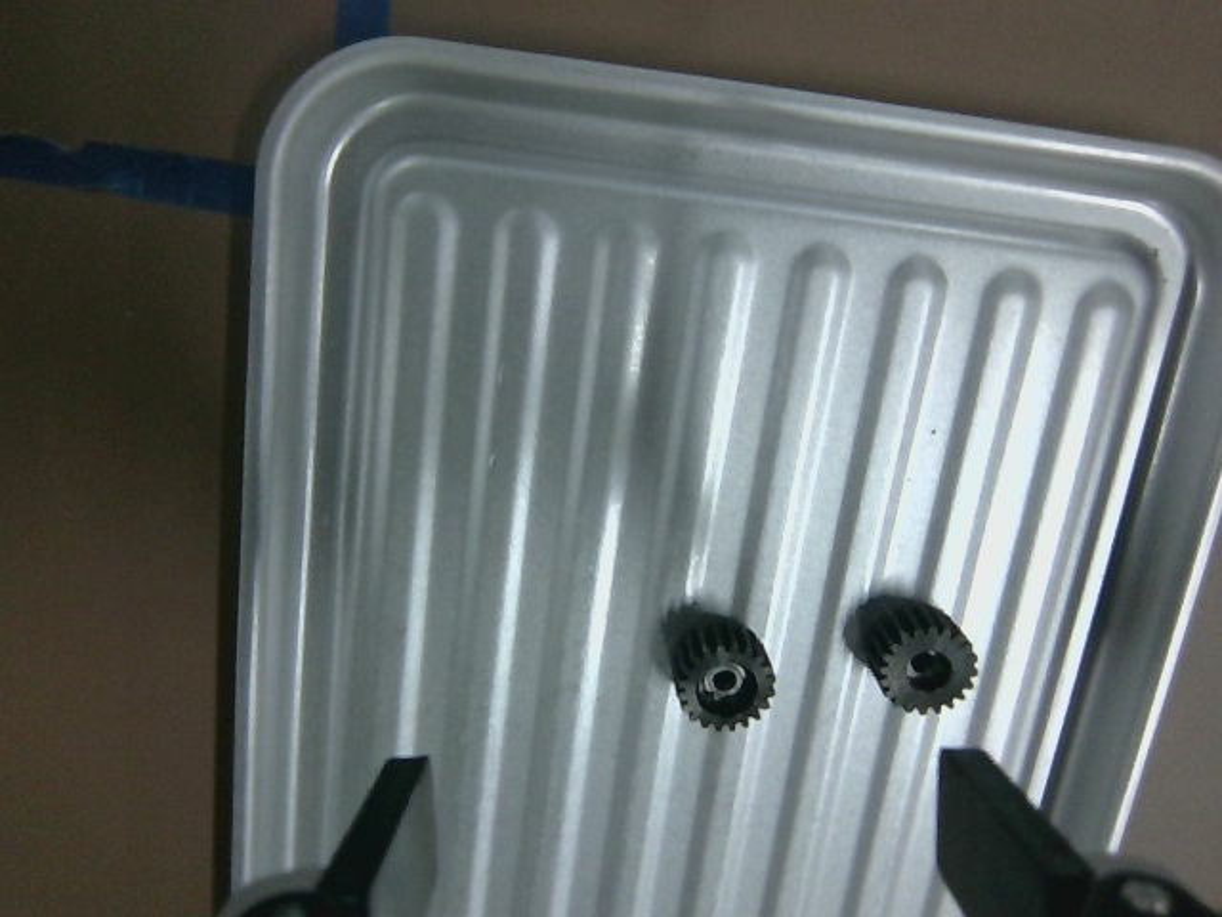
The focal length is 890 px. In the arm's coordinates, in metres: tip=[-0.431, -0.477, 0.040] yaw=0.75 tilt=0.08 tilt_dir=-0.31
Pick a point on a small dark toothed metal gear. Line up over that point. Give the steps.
Small dark toothed metal gear: pixel (919, 654)
Going straight down, the gripper lands at: (659, 677)
Gap right in the picture ~ 0.057 m
Gap up in the picture ~ 0.007 m
Picture right, in the arm's axes = (cos(yaw), sin(yaw)) = (cos(0.75), sin(0.75)) = (0.732, 0.682)
Picture up, in the arm's axes = (-sin(yaw), cos(yaw)) = (-0.682, 0.732)
Move = gap right * picture right + gap up * picture up = 0.057 * (0.732, 0.682) + 0.007 * (-0.682, 0.732) = (0.037, 0.044) m
Target = tip + move = (-0.431, -0.477) + (0.037, 0.044) = (-0.394, -0.433) m
Length of the move = sqrt(0.037**2 + 0.044**2) = 0.057 m
Lined up to begin with (within 0.02 m)? 0.057 >= 0.02, so no
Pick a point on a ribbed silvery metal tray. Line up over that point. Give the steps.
Ribbed silvery metal tray: pixel (617, 344)
Going straight down, the gripper lands at: (659, 677)
Gap right in the picture ~ -0.008 m
Gap up in the picture ~ 0.075 m
Picture right, in the arm's axes = (cos(yaw), sin(yaw)) = (cos(0.75), sin(0.75)) = (0.732, 0.682)
Picture up, in the arm's axes = (-sin(yaw), cos(yaw)) = (-0.682, 0.732)
Move = gap right * picture right + gap up * picture up = -0.008 * (0.732, 0.682) + 0.075 * (-0.682, 0.732) = (-0.057, 0.049) m
Target = tip + move = (-0.431, -0.477) + (-0.057, 0.049) = (-0.488, -0.428) m
Length of the move = sqrt((-0.057)**2 + 0.049**2) = 0.075 m
Lined up to begin with (within 0.02 m)? 0.075 >= 0.02, so no
